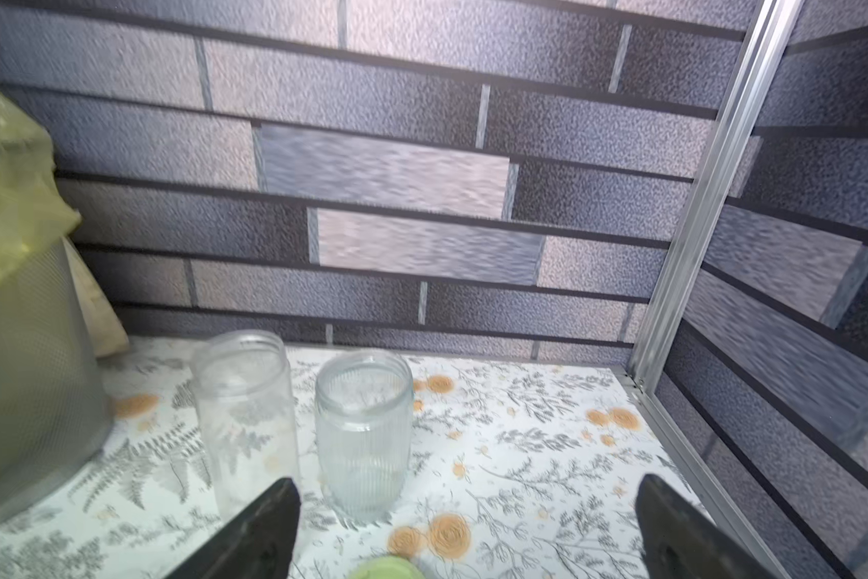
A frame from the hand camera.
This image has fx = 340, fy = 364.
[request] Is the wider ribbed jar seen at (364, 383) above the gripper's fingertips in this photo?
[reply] Yes.
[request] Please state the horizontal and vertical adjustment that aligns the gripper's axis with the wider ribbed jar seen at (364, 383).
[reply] You'd move 3.5 in to the left and 4.2 in down.
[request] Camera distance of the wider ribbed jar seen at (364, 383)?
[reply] About 11.8 in from the camera.
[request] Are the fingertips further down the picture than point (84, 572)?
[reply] No.
